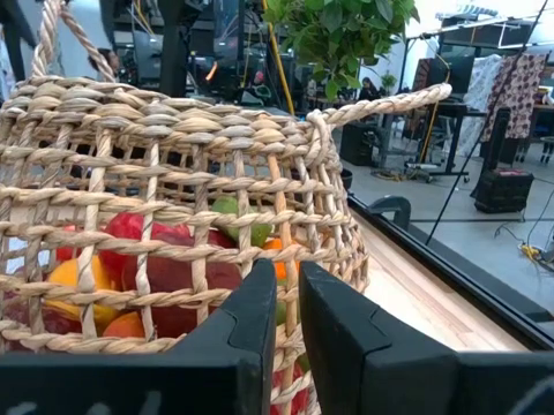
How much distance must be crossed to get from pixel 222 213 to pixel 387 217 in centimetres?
61.1

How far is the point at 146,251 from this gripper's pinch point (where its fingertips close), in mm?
90

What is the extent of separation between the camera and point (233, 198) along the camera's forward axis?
204 millimetres

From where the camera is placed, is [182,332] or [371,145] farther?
[371,145]

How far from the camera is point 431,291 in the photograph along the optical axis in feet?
1.611

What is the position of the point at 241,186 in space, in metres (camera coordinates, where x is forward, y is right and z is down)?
(0.200, -0.019, -0.011)

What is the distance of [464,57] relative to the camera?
5.015 metres

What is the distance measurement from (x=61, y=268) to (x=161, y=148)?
7.6cm

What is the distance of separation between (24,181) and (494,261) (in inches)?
126.49

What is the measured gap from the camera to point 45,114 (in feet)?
0.621

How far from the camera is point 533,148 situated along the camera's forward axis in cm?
563.7

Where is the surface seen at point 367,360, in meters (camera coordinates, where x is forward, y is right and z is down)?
(0.060, 0.014, 0.024)

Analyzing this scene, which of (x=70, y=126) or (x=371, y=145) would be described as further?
(x=371, y=145)

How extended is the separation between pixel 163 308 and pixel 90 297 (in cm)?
3.3

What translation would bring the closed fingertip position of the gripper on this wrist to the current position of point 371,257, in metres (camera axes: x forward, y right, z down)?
(0.459, 0.136, 0.056)

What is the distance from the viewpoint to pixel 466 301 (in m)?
0.474

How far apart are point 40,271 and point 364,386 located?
0.166 meters

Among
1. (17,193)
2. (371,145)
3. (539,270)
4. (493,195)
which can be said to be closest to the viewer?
(17,193)

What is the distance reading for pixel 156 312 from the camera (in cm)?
17.3

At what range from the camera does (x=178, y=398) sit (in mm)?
35

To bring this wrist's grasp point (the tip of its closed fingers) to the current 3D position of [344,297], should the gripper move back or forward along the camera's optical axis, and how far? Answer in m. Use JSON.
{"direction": "back", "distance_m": 0.030}

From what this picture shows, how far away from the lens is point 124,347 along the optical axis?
0.539 ft

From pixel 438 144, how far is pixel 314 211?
5659 millimetres

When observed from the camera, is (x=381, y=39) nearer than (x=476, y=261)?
Yes

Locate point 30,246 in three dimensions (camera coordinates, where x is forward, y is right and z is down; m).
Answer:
(0.167, -0.115, 0.018)

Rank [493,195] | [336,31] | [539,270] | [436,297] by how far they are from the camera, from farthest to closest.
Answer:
[493,195]
[539,270]
[336,31]
[436,297]

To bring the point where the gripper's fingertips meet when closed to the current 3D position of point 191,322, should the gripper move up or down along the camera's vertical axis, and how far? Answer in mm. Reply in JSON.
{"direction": "down", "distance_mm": 36}
